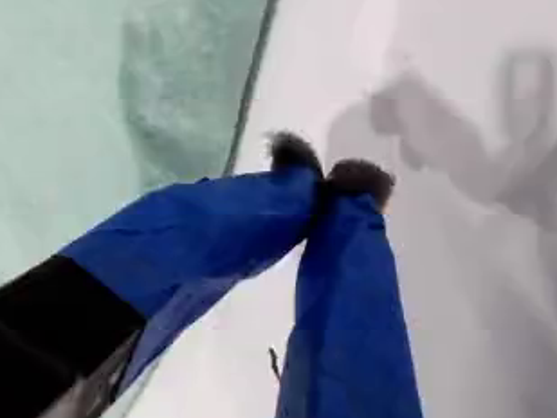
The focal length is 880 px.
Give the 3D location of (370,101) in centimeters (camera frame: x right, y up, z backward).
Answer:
(2.0, 2.4, -19.6)

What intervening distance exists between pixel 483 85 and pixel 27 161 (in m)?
0.199

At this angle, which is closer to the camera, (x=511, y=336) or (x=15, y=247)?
(x=511, y=336)

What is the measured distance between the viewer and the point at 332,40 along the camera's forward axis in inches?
7.95

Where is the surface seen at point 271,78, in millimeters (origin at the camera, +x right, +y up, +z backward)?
(-2, 32, -220)

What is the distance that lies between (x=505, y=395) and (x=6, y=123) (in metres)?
0.220

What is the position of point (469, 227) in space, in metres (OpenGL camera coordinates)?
(0.040, -0.004, -0.182)

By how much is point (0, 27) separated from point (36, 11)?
0.027 m

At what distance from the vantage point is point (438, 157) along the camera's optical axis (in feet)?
0.606

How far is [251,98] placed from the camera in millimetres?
227

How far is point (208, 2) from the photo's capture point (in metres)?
0.220

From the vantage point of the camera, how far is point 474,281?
18.3 cm

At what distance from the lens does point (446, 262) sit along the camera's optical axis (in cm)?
18.8

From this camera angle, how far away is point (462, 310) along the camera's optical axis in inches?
7.36

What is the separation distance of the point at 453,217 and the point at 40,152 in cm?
17.9

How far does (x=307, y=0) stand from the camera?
20.6cm

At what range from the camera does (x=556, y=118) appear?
0.534ft

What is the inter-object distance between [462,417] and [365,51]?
0.083 metres

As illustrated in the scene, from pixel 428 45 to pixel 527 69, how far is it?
0.078ft
